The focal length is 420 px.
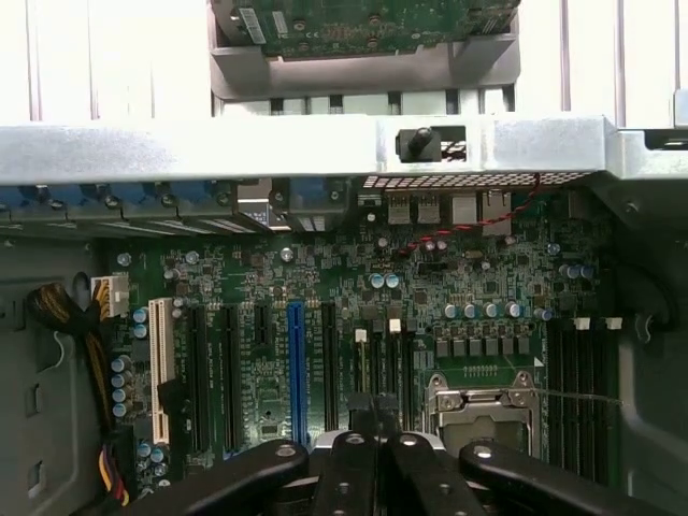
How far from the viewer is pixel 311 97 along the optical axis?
0.935 ft

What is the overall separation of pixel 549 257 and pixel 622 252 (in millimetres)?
45

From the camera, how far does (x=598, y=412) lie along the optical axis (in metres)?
0.269

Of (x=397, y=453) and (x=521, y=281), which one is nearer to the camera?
(x=397, y=453)

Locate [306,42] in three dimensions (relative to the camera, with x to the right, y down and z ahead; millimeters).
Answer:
(-21, -129, 245)

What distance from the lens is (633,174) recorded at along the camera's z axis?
136mm

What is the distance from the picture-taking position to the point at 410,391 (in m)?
0.267

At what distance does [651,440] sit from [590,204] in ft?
0.480

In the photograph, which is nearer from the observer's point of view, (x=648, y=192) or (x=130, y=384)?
(x=648, y=192)

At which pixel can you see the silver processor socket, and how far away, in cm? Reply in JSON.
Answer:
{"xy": [484, 413], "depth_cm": 26.5}

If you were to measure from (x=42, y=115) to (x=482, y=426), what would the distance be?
34.5cm

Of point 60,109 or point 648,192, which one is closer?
point 648,192

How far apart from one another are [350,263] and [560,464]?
0.188 metres

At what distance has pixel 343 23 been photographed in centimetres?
22.8

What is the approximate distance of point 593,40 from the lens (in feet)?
0.949

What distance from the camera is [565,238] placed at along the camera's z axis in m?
0.273

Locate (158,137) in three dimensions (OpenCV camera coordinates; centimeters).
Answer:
(-5.0, -3.4, 11.4)

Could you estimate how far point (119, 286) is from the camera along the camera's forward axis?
0.249m
